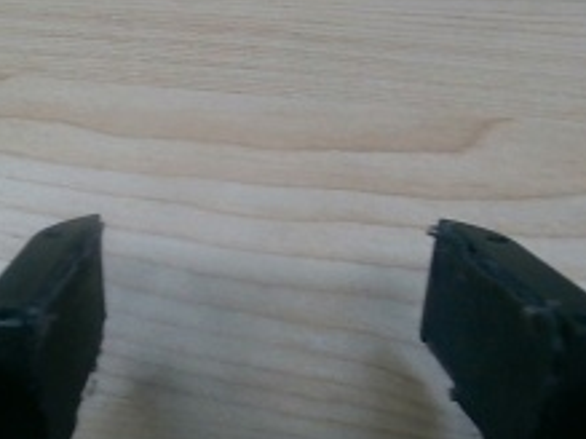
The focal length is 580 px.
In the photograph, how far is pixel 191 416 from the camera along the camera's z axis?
0.354ft

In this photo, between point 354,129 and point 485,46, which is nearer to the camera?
point 354,129

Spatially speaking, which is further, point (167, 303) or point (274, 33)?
point (274, 33)

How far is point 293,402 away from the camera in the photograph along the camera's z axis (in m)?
0.11

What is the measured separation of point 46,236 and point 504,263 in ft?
0.22

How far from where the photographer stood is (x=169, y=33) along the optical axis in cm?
17.4

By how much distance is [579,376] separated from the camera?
0.07 m

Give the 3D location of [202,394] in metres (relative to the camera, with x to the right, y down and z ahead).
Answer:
(-0.018, 0.034, 0.110)

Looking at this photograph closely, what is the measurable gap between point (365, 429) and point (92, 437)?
0.05 meters

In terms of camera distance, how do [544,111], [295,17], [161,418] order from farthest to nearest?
[295,17] → [544,111] → [161,418]

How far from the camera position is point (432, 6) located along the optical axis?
0.603 feet

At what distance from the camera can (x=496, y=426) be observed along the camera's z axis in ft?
0.27

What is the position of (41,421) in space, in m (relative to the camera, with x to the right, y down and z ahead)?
(-0.030, 0.024, 0.066)

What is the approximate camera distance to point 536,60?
0.560 ft

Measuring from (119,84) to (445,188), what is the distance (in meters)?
0.09

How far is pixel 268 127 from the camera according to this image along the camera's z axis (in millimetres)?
152

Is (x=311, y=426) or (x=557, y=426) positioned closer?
(x=557, y=426)

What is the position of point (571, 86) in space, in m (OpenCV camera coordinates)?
(0.072, -0.035, 0.165)

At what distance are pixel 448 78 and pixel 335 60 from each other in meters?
0.03

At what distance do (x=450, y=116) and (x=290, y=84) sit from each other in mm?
43

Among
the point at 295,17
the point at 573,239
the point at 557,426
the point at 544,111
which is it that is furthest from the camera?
the point at 295,17

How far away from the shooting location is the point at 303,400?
0.365 feet

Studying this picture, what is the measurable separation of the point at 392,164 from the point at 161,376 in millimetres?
75
